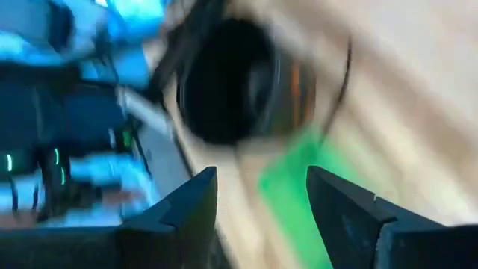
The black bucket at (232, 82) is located thirty-two centimetres from the end effector's fingertips.
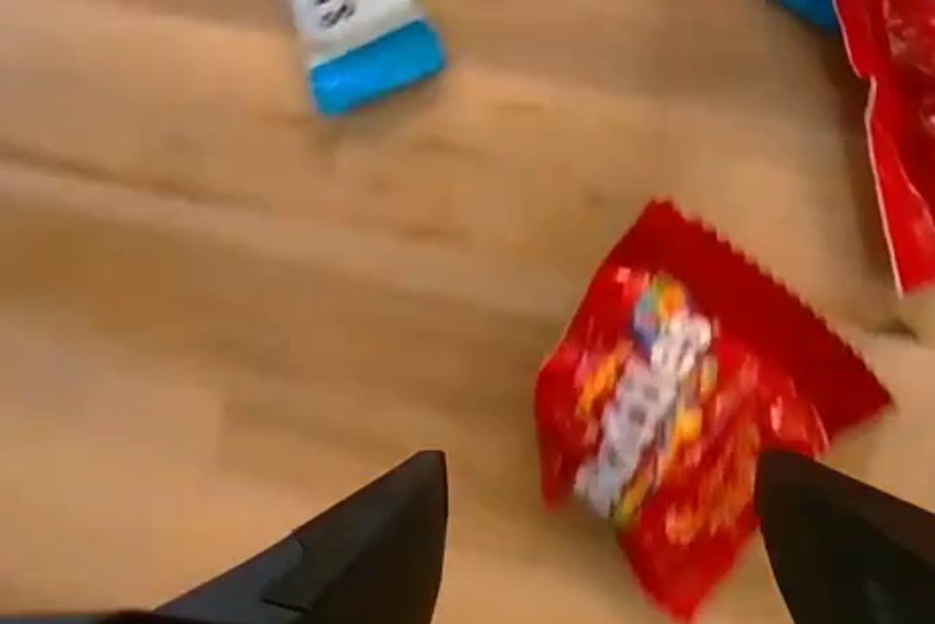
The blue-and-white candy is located thirteen centimetres from the end effector's fingertips.
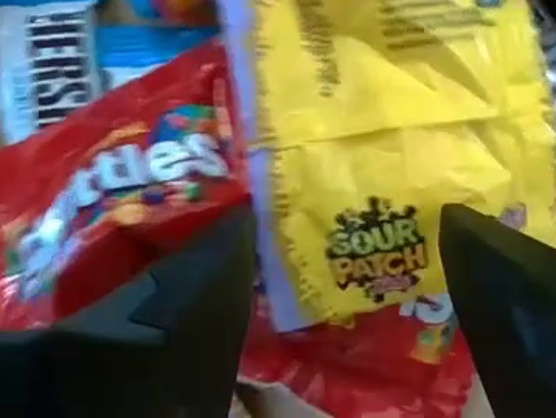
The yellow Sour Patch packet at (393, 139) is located two centimetres from the end effector's fingertips.
